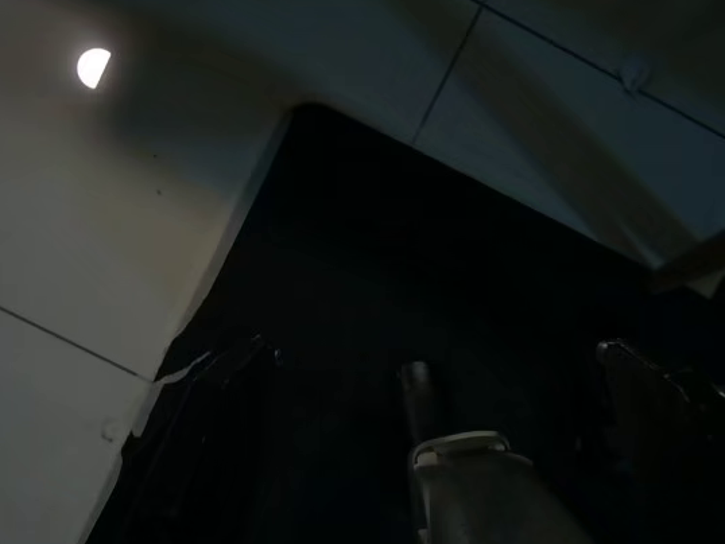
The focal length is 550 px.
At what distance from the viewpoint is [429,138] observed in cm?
65.6

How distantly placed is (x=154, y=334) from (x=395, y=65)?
0.425m

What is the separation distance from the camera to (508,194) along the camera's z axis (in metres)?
0.656

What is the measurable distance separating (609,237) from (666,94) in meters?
0.197

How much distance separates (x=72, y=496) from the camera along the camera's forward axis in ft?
2.070

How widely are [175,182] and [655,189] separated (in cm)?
57.6

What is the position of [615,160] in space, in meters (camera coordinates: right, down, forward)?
(0.311, -0.137, 0.660)

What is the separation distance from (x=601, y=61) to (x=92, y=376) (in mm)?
717

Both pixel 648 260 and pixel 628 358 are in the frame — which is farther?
pixel 648 260

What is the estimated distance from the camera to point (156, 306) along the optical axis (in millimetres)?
642

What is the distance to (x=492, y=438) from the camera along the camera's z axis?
35.7 centimetres

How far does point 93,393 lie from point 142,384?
5.6 centimetres

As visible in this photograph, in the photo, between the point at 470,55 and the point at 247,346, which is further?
the point at 470,55

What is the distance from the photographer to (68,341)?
25.35 inches

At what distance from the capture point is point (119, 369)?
645 mm

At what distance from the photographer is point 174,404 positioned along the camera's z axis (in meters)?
0.084

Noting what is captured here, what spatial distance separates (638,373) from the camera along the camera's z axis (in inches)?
3.70

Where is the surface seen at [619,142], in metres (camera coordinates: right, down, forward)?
(0.317, -0.160, 0.661)

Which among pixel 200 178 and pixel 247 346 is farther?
pixel 200 178

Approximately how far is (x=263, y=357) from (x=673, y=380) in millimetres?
71

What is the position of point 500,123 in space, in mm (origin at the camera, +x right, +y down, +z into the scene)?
(169, -180, 660)
